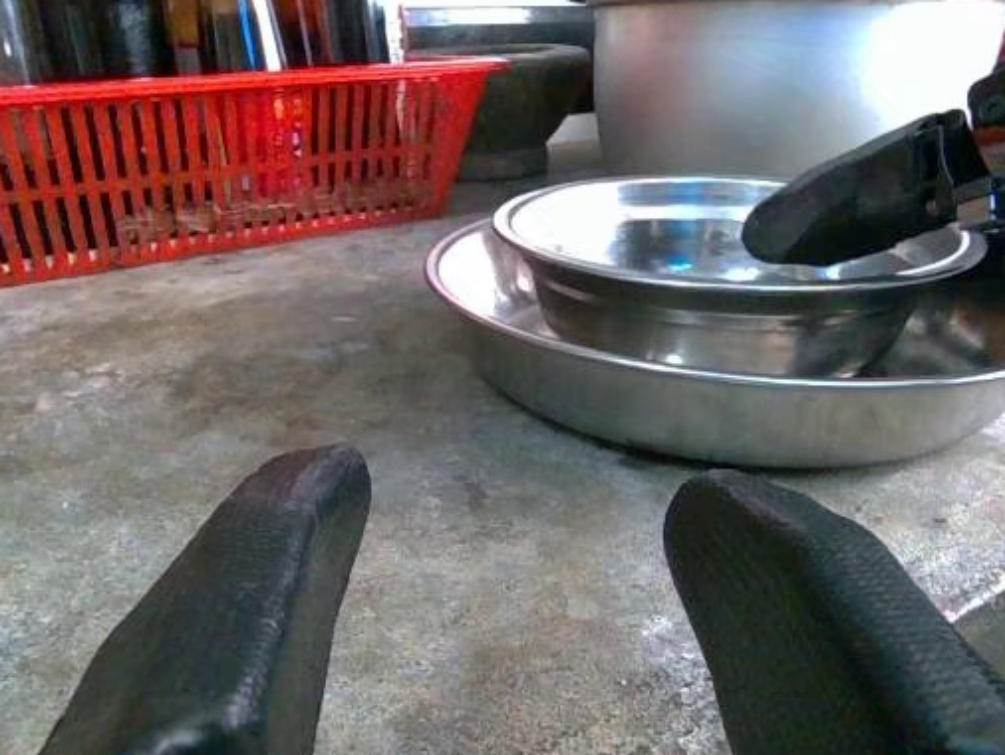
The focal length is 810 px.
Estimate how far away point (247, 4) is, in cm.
39.7
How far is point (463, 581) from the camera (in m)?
0.167
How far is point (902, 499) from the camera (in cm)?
19.2
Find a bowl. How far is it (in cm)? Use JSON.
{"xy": [739, 64], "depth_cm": 37.9}
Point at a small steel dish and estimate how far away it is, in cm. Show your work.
Position in the image: (712, 304)
Edge pixels: (528, 263), (925, 286)
Span in the image = √((925 - 528)² + (286 - 263)²) = 398 px
Actual span ≈ 10.6 cm
Distance from the camera = focal length × actual span / span in the image = 810 × 10.6 / 398 = 21.6 cm
